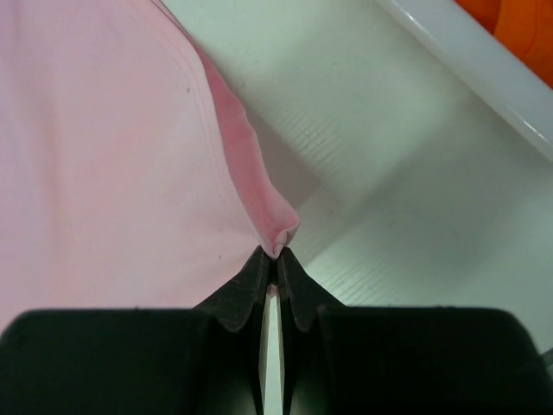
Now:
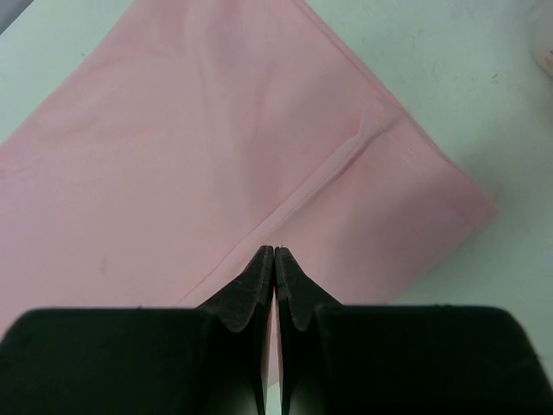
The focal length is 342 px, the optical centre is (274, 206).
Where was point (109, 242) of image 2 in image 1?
out of view
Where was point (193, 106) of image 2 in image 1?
out of view
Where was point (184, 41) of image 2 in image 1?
out of view
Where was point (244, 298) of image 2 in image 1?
on the gripper
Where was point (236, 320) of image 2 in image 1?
on the gripper
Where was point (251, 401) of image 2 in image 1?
on the gripper
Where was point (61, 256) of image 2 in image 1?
out of view
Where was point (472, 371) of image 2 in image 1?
on the gripper
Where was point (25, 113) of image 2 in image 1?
out of view
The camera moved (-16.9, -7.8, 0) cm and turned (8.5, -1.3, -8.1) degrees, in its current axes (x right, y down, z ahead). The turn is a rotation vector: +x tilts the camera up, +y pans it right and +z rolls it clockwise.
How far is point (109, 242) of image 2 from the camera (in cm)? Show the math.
Same point in image 1: out of view, so can't triangulate
Depth by eye: about 31.5 cm
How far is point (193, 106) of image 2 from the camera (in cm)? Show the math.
Same point in image 1: out of view, so can't triangulate
Depth by eye: about 29.8 cm
